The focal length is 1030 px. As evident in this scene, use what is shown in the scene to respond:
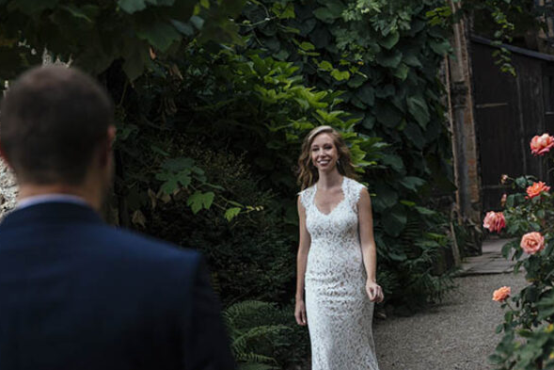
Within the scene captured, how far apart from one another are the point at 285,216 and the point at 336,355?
280cm

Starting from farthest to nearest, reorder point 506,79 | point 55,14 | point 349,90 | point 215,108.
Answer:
point 506,79
point 349,90
point 215,108
point 55,14

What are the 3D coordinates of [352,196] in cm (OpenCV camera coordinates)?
(47, 7, 641)

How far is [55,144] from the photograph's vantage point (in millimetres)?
1714

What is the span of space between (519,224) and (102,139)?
3070mm

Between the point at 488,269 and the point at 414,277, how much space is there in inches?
122

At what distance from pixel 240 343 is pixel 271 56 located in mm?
3012

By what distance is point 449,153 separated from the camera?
11327 millimetres

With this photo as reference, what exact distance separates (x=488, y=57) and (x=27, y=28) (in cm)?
1896

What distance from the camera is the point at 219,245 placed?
26.6 feet

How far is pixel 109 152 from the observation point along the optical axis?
6.01ft

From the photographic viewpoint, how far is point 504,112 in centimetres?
2118

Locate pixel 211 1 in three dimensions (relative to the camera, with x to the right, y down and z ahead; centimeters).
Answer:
(-20, -55, 311)

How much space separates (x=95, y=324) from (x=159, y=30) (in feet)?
4.70

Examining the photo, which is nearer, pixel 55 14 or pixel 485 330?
pixel 55 14

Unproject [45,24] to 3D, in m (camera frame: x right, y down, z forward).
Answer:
(-0.67, -0.46, 3.02)

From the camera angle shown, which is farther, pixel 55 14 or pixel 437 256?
pixel 437 256

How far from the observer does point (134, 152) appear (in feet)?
24.2

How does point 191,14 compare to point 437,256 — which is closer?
point 191,14

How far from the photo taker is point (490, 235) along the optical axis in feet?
63.2

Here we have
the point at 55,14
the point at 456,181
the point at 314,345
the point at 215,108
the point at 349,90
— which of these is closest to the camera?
the point at 55,14

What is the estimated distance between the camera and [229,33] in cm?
322

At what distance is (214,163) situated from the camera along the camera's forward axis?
8113 millimetres
